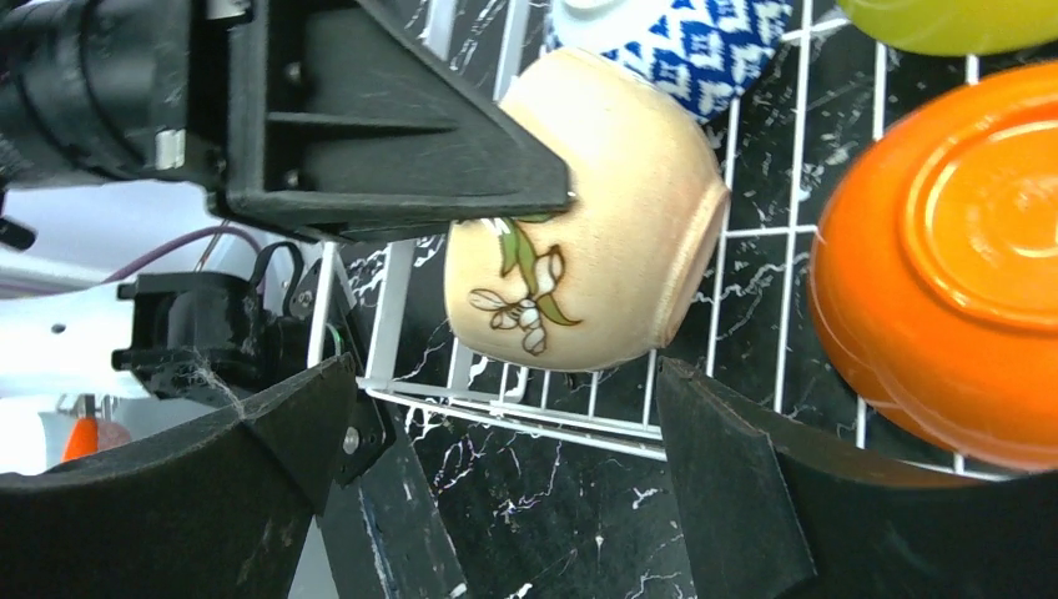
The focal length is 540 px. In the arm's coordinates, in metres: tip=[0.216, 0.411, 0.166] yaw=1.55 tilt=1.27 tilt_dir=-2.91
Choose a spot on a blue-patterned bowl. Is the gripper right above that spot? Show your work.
Blue-patterned bowl: at (695, 44)
Where the gripper would land: (555, 381)
Offset right in the image: about 0.044 m
Offset up in the image: about 0.132 m
Image right, in the arm's axes = (cos(yaw), sin(yaw)) = (cos(1.55), sin(1.55)) = (0.021, 1.000)
Image up, in the arm's axes = (-sin(yaw), cos(yaw)) = (-1.000, 0.021)
Move = offset right * image right + offset up * image up = 0.044 * (0.021, 1.000) + 0.132 * (-1.000, 0.021) = (-0.131, 0.047) m
New position = tip + move = (0.216, 0.411) + (-0.131, 0.047) = (0.085, 0.458) m
Distance to move = sqrt((-0.131)^2 + 0.047^2) = 0.139 m
Lined up (within 0.02 m)? 0.139 >= 0.02, so no
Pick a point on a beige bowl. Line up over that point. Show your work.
Beige bowl: at (570, 286)
Where the gripper would land: (555, 381)
Offset right in the image: about 0.019 m
Offset up in the image: about 0.022 m
Image right, in the arm's axes = (cos(yaw), sin(yaw)) = (cos(1.55), sin(1.55)) = (0.021, 1.000)
Image up, in the arm's axes = (-sin(yaw), cos(yaw)) = (-1.000, 0.021)
Move = offset right * image right + offset up * image up = 0.019 * (0.021, 1.000) + 0.022 * (-1.000, 0.021) = (-0.022, 0.019) m
New position = tip + move = (0.216, 0.411) + (-0.022, 0.019) = (0.194, 0.430) m
Distance to move = sqrt((-0.022)^2 + 0.019^2) = 0.029 m
Lined up to begin with (within 0.02 m)? 0.029 >= 0.02, so no
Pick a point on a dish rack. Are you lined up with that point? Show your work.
Dish rack: at (560, 424)
Where the gripper would land: (555, 381)
Offset right in the image: about -0.081 m
Offset up in the image: about -0.001 m
Image right, in the arm's axes = (cos(yaw), sin(yaw)) = (cos(1.55), sin(1.55)) = (0.021, 1.000)
Image up, in the arm's axes = (-sin(yaw), cos(yaw)) = (-1.000, 0.021)
Move = offset right * image right + offset up * image up = -0.081 * (0.021, 1.000) + (-0.001) * (-1.000, 0.021) = (-0.001, -0.081) m
New position = tip + move = (0.216, 0.411) + (-0.001, -0.081) = (0.215, 0.330) m
Distance to move = sqrt((-0.001)^2 + (-0.081)^2) = 0.081 m
Lined up (within 0.02 m)? 0.081 >= 0.02, so no
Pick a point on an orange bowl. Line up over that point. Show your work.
Orange bowl: at (935, 248)
Where the gripper would land: (555, 381)
Offset right in the image: about 0.101 m
Offset up in the image: about 0.023 m
Image right, in the arm's axes = (cos(yaw), sin(yaw)) = (cos(1.55), sin(1.55)) = (0.021, 1.000)
Image up, in the arm's axes = (-sin(yaw), cos(yaw)) = (-1.000, 0.021)
Move = offset right * image right + offset up * image up = 0.101 * (0.021, 1.000) + 0.023 * (-1.000, 0.021) = (-0.021, 0.101) m
New position = tip + move = (0.216, 0.411) + (-0.021, 0.101) = (0.195, 0.512) m
Distance to move = sqrt((-0.021)^2 + 0.101^2) = 0.103 m
Lined up to begin with (within 0.02 m)? 0.103 >= 0.02, so no
